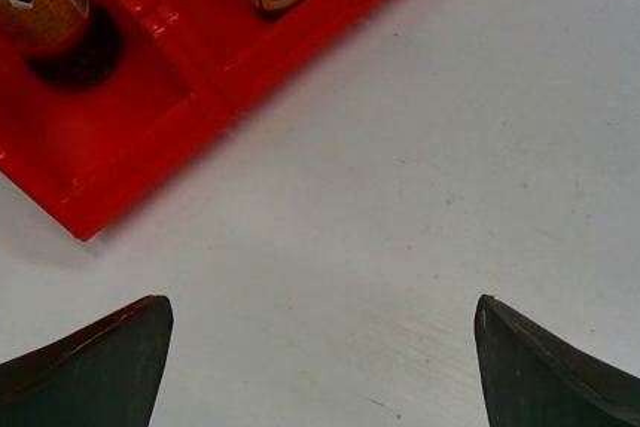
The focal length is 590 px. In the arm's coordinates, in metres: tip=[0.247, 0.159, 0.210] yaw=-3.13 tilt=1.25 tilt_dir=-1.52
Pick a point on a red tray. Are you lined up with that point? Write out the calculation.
Red tray: at (85, 152)
Spot straight below the gripper: (371, 394)
Error right in the picture ≈ -0.193 m
Error up in the picture ≈ 0.159 m
Picture right, in the arm's axes = (cos(yaw), sin(yaw)) = (cos(-3.13), sin(-3.13)) = (-1.000, -0.012)
Picture up, in the arm's axes = (-sin(yaw), cos(yaw)) = (0.012, -1.000)
Move = error right × picture right + error up × picture up = -0.193 × (-1.000, -0.012) + 0.159 × (0.012, -1.000) = (0.195, -0.157) m
Goal = tip + move = (0.247, 0.159) + (0.195, -0.157) = (0.442, 0.002) m
Length of the move = √(0.195² + (-0.157)²) = 0.250 m
Lined up (within 0.02 m)? 0.250 ≥ 0.02, so no
